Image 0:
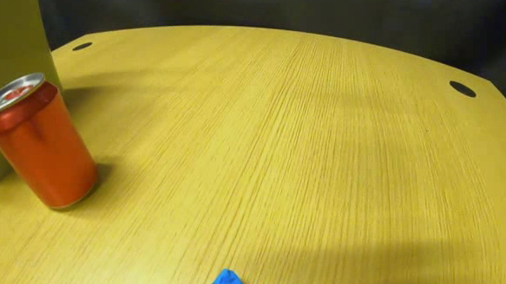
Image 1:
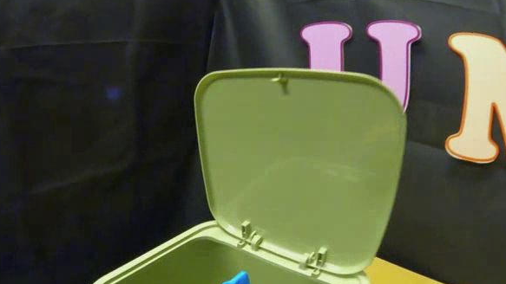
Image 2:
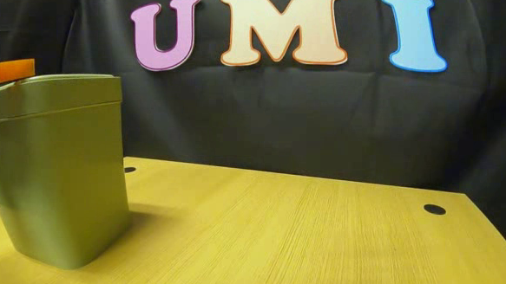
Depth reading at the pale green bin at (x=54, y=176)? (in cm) 27.6
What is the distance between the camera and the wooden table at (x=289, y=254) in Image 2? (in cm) 36.9
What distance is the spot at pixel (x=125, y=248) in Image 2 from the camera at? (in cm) 36.4
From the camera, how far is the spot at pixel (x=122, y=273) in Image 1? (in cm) 21.2
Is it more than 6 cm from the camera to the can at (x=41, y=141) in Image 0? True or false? true
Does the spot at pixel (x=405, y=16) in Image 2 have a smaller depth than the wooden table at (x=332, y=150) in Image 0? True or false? false
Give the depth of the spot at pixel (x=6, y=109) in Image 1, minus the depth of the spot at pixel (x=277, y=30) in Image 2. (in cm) -23.2
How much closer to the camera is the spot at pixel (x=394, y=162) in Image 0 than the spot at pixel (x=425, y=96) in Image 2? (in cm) 41.7
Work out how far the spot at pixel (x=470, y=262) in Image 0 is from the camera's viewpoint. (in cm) 15.1
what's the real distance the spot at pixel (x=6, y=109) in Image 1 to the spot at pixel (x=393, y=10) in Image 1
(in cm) 94.7
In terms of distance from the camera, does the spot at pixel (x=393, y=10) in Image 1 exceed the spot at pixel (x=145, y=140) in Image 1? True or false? false
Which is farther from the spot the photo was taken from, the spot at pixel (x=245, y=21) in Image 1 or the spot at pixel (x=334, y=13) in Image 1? spot at pixel (x=245, y=21) in Image 1
